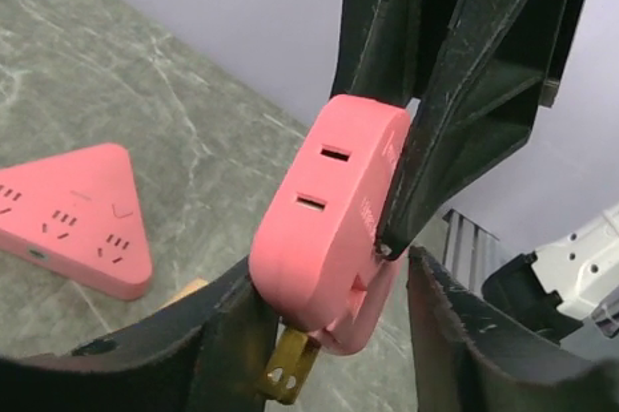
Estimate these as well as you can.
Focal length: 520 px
> If the triangular block at pixel (61, 210) were mistakenly moved to exactly where the brass prong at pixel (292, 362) is, would it shift to the left or right? Format: JSON
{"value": "right"}
> If the brass prong drifted to the left in the image, would it gain clearance from the triangular block at pixel (61, 210)? Format: JSON
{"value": "no"}
> Which would a lidar pulse from the camera bounce back from sooner: the triangular block at pixel (61, 210) or the brass prong? Format: JSON
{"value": "the brass prong"}
> By the rule that equal-sized things look smaller with distance, which of two equal-sized objects at these positions would seem smallest, the triangular block at pixel (61, 210) or the brass prong? Format: JSON
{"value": "the triangular block"}
